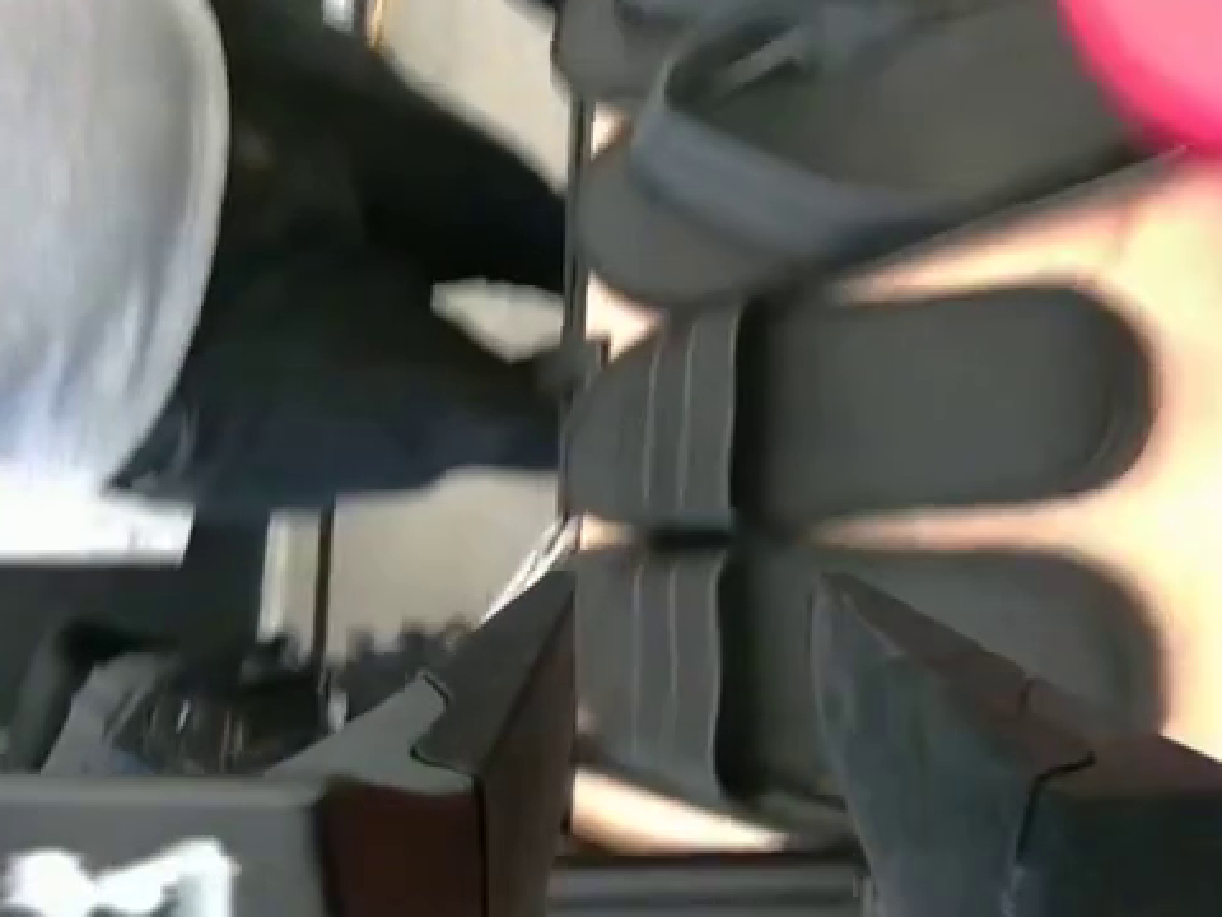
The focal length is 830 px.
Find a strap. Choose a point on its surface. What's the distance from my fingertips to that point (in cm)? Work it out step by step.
Where the fingertips would meet: pixel (691, 605), depth ~ 10.9 cm
Strap: pixel (650, 594), depth ~ 38.2 cm
Forward = object depth - fingertip depth = 38.2 - 10.9 = 27.3 cm
Right of the fingertips ~ 0.8 cm
Down from the fingertips ~ 4.2 cm
Straight-line distance = sqrt(forward**2 + right**2 + down**2) = sqrt(27.3**2 + 0.8**2 + 4.2**2) = 27.6 cm
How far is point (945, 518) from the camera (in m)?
0.321
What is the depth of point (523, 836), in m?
0.072
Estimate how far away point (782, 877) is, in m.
0.284
